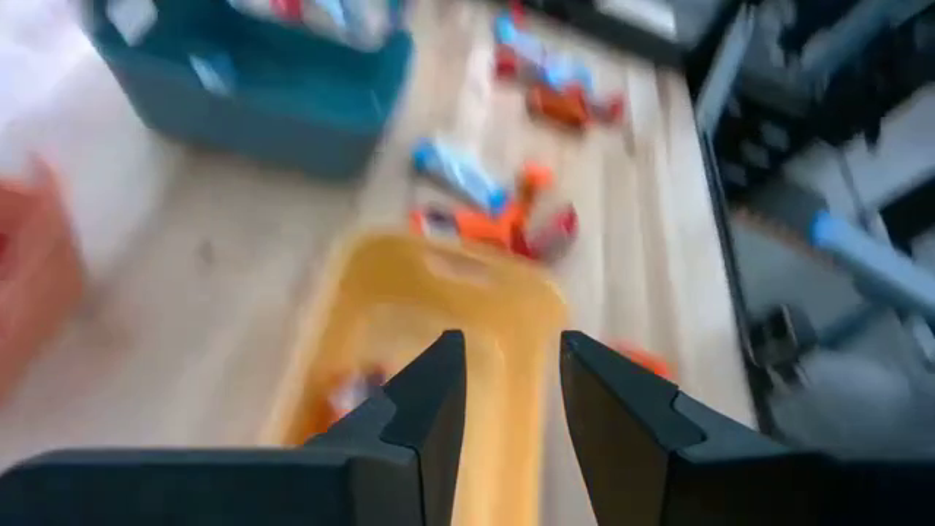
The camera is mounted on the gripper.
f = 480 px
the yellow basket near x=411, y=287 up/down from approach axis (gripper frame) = down: 2.6 inches
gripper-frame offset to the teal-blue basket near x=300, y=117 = left: 4.9 inches, then up: 1.7 inches, then forward: 9.1 inches
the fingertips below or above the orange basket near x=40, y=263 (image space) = below
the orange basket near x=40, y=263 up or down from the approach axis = down
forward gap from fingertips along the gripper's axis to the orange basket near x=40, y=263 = 4.7 inches
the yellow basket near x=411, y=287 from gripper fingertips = 8.6 inches
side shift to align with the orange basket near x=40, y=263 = left: 8.7 inches
